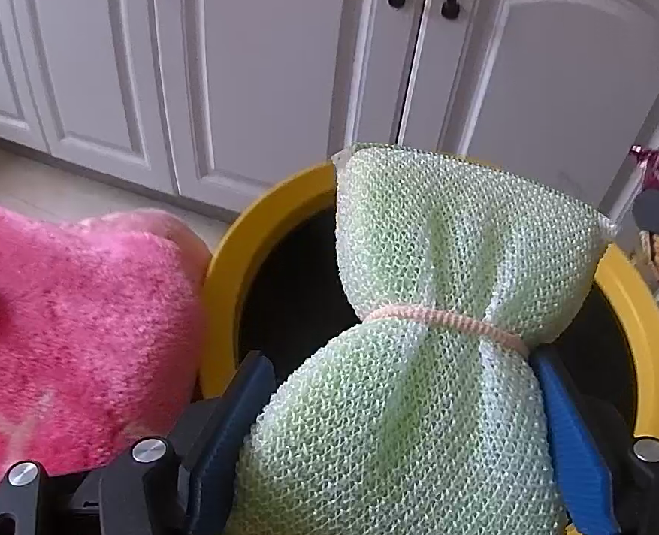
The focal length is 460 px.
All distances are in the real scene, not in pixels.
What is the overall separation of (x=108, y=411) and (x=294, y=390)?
9.5 centimetres

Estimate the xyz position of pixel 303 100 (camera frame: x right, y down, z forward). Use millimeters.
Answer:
(-41, -235, 627)

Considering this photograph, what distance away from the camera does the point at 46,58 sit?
73.1 cm

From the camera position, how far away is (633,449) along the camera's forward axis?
66mm

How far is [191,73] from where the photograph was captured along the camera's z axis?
2.141 ft

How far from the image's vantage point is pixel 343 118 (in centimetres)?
62.7

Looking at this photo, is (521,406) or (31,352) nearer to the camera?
(521,406)

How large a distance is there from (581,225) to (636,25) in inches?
17.43

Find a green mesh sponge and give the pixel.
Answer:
[418, 371]

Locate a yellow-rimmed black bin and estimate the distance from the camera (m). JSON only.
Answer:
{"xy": [643, 296], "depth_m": 0.251}

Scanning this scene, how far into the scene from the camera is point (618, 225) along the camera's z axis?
0.577 m

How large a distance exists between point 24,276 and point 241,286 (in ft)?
0.371

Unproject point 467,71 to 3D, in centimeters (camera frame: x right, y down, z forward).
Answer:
(16.2, -23.8, 50.9)

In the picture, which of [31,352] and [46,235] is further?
[46,235]

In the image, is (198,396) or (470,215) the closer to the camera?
(470,215)

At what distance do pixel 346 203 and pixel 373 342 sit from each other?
44 mm

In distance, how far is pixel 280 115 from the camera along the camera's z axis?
2.164 ft

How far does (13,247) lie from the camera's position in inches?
7.46

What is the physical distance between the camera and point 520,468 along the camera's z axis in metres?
0.084
